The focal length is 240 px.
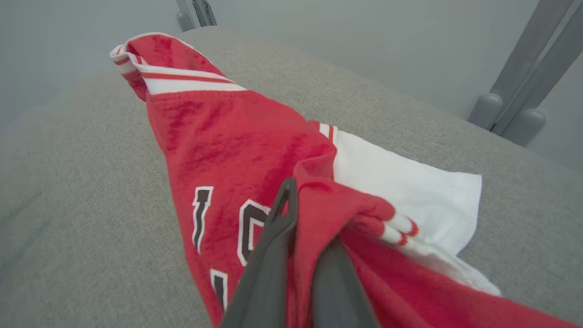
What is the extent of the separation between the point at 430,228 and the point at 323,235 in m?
0.124

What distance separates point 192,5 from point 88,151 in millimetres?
838

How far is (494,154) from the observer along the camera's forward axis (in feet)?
0.670

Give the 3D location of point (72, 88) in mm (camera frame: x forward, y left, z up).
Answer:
(370, 345, 120)

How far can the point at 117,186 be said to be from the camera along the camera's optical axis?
21.8cm

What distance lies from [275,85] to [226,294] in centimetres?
22.6

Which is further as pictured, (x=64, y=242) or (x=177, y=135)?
(x=64, y=242)

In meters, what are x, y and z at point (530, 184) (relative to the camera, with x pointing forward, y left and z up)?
(0.182, -0.184, -0.016)

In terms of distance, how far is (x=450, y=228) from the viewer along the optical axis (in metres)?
0.159

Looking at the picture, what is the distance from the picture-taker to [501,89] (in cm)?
40.9

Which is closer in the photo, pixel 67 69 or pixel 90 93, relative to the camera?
pixel 90 93

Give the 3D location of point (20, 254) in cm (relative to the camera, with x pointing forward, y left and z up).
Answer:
(19.7, 23.6, -7.9)

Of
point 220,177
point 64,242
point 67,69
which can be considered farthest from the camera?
point 67,69

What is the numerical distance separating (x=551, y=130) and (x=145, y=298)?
0.596m

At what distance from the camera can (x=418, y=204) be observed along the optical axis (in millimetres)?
172

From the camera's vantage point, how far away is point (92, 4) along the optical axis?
26.18 inches

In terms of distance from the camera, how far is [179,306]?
0.494 feet

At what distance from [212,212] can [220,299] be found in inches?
1.70

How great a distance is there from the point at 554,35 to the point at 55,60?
111.3cm

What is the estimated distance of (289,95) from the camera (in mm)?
267

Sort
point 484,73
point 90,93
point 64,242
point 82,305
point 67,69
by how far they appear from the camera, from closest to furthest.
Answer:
point 82,305, point 64,242, point 90,93, point 484,73, point 67,69

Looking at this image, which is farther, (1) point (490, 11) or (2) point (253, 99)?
(1) point (490, 11)

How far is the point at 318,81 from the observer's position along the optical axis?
288 mm
